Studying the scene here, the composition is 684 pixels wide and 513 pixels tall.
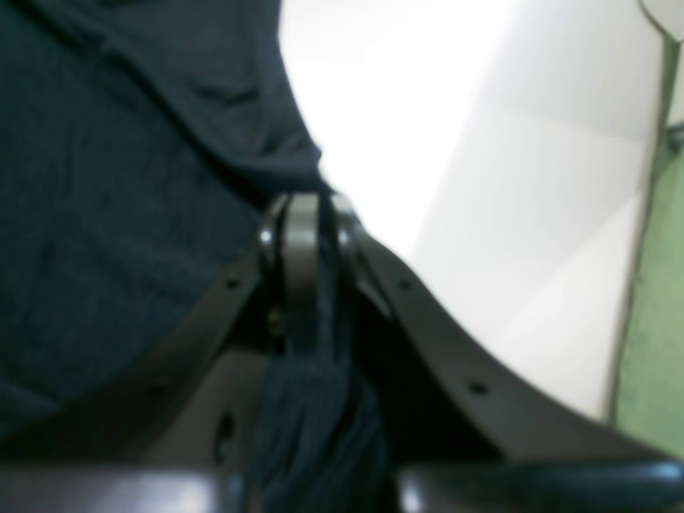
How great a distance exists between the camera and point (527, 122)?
257mm

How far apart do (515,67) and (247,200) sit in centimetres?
20.2

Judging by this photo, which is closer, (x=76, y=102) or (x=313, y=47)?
(x=76, y=102)

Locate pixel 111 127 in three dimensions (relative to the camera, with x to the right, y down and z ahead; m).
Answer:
(-0.102, -0.057, 0.166)

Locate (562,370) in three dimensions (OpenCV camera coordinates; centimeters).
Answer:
(12.9, 6.7, 23.5)

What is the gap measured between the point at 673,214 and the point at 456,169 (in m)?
0.187

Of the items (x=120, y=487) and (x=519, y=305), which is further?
(x=519, y=305)

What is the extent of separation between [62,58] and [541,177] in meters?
0.267

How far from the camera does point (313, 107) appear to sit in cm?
20.2

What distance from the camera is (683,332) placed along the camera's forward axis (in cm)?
27.7

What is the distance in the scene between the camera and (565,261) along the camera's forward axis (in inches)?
9.85

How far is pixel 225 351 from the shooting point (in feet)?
0.224

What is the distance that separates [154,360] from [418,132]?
0.649 ft

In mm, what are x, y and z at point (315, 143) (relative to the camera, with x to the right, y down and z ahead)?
(-14, -58, 200)

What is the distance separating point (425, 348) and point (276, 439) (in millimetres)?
129

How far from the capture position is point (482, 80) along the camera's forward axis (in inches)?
9.78

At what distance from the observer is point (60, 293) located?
149mm

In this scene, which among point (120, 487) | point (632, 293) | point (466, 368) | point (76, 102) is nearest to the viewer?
point (120, 487)

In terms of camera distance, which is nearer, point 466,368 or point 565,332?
point 466,368

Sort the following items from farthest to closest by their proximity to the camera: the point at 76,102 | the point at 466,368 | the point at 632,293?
the point at 632,293 → the point at 76,102 → the point at 466,368

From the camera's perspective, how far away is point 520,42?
26.7cm

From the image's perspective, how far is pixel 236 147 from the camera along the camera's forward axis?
0.603 ft

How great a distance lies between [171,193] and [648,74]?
36.8 cm
